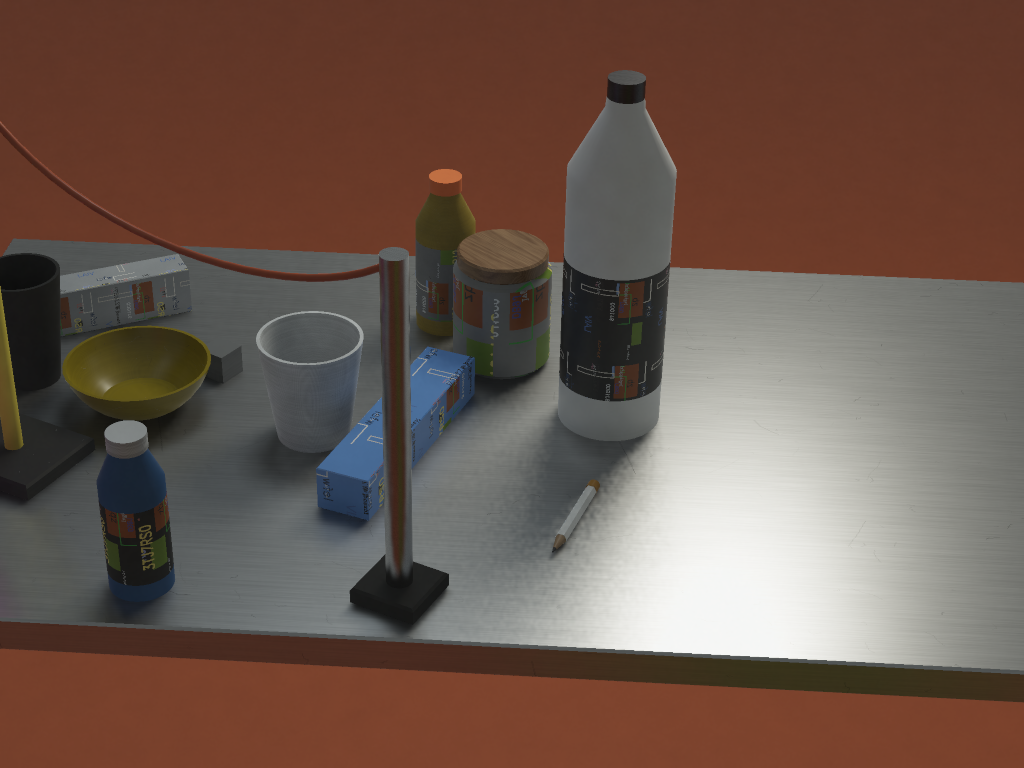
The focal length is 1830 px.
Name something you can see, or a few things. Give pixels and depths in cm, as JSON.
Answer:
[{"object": "bottle", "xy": [439, 250], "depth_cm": 164.9}]

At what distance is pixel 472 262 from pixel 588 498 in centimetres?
24.9

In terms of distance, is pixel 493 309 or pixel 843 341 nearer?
pixel 493 309

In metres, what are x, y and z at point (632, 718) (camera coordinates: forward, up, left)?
(2.519, -0.461, -0.166)

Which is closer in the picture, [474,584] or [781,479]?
[474,584]

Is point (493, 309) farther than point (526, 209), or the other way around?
point (526, 209)

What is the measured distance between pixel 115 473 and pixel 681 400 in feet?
1.741

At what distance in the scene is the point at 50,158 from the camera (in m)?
4.024

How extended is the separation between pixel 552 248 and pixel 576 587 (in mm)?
2365

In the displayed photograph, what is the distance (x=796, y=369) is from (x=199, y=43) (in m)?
3.257

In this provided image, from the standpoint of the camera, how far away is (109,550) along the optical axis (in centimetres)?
133.9

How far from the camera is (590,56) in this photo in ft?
15.079

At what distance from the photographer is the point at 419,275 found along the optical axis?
167.7cm

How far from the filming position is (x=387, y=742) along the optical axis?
2.469m

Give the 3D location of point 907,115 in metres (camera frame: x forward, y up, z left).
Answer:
(4.316, 0.634, -0.935)

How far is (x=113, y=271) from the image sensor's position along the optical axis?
169.6 cm

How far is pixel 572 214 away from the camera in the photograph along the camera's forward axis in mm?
1464

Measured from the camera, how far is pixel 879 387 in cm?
163.3
